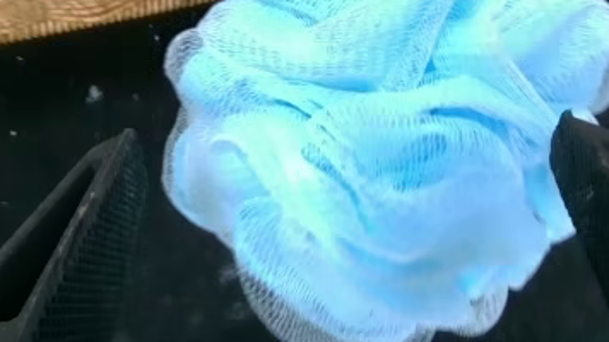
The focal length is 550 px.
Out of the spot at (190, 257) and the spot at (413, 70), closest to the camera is the spot at (413, 70).
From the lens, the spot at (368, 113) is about 12.6 centimetres away.
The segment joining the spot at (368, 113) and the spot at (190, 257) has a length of 12.1 centimetres.
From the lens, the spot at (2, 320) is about 7.8 centimetres away.
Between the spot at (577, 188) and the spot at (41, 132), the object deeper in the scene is the spot at (41, 132).
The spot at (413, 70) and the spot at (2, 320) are 9.6 centimetres apart.
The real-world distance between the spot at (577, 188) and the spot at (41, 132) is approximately 18.3 centimetres.
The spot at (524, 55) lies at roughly 12.2 centimetres from the camera.
